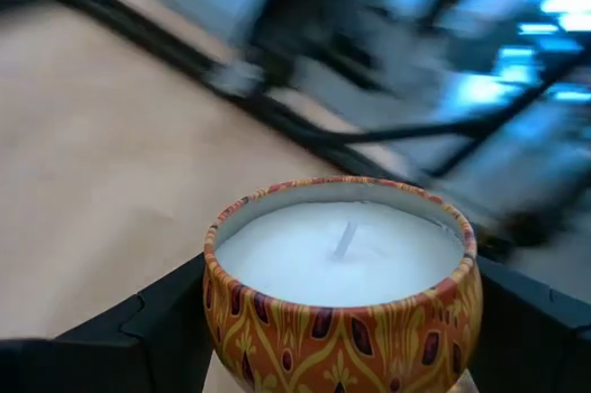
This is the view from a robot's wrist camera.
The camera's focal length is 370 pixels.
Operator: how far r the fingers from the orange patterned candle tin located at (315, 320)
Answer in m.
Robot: 0.052 m
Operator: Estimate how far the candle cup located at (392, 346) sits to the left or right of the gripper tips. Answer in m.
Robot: right 0.007 m
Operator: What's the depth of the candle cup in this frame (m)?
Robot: 0.059 m
